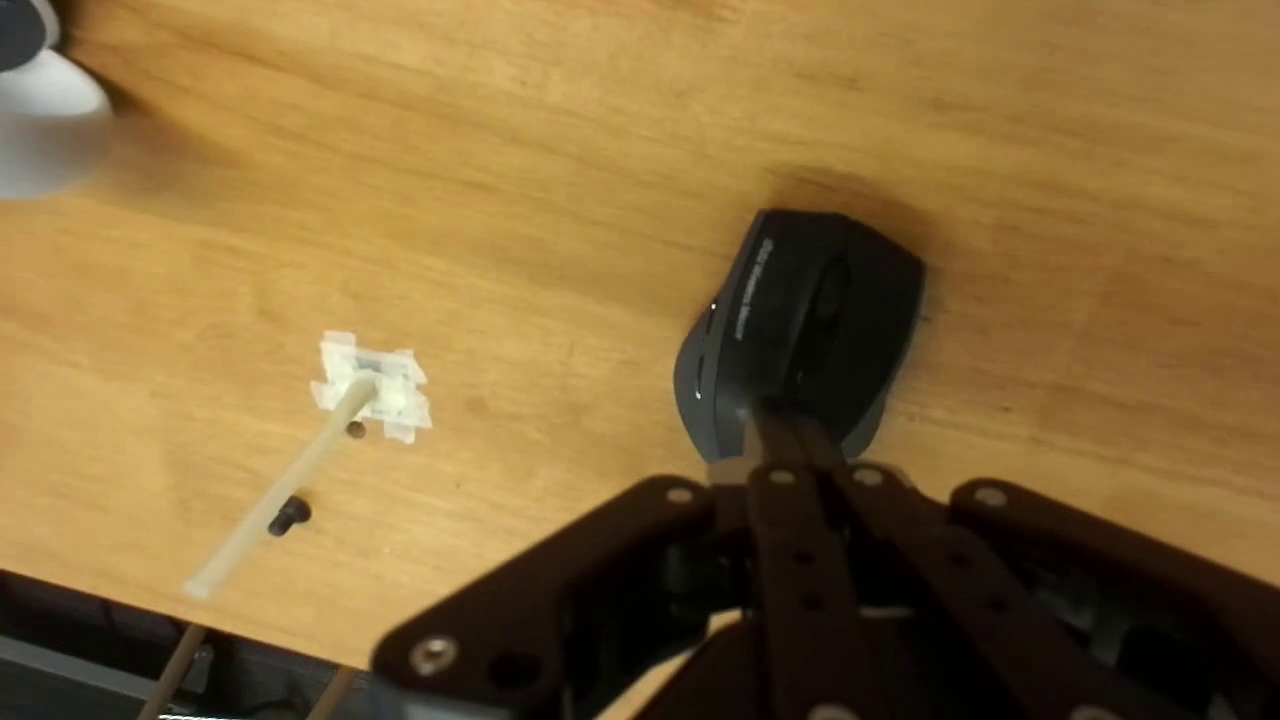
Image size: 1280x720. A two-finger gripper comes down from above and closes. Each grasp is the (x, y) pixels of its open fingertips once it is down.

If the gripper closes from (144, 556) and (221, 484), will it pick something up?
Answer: No

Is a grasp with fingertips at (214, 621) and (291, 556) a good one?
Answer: No

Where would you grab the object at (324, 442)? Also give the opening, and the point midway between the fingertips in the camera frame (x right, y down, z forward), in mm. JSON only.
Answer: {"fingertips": [[220, 489], [309, 517]], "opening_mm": 29, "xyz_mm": [-117, 44, 228]}

